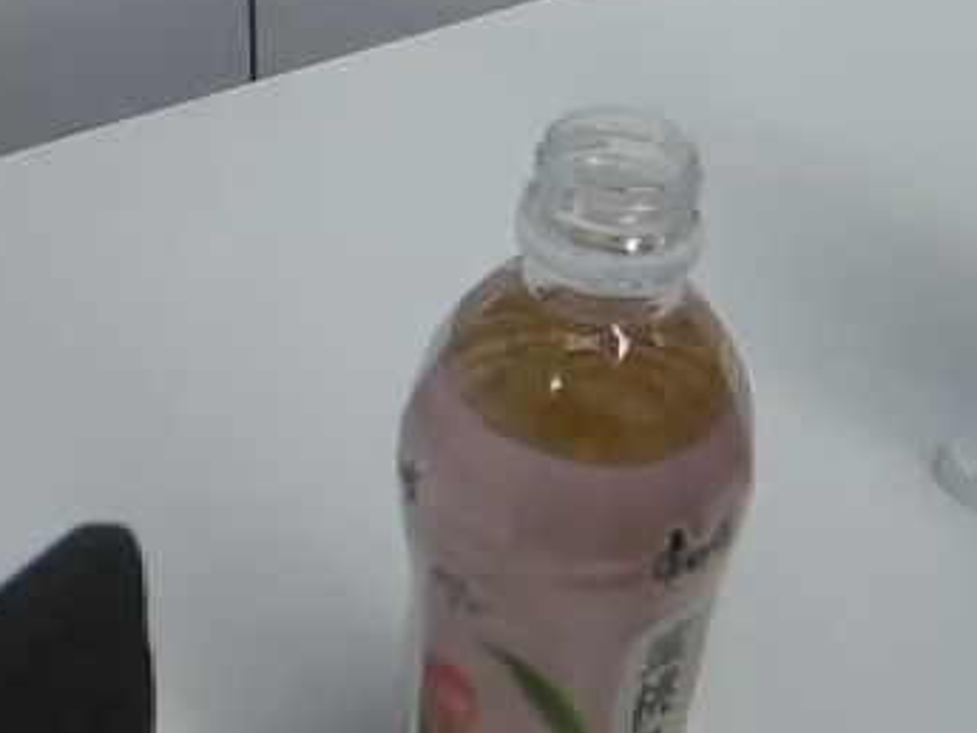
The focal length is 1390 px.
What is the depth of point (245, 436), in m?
0.452
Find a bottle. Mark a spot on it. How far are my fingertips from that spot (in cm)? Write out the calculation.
Where the fingertips would meet: at (605, 621), depth: about 12.0 cm
Bottle: at (577, 424), depth: about 22.8 cm
Forward = object depth - fingertip depth = 22.8 - 12.0 = 10.8 cm
Right of the fingertips: about -0.2 cm
Down from the fingertips: about 0.0 cm
Distance = sqrt(forward^2 + right^2 + down^2) = sqrt(10.8^2 + (-0.2)^2 + 0.0^2) = 10.8 cm
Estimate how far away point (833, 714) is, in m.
0.388
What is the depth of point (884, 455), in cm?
48.0
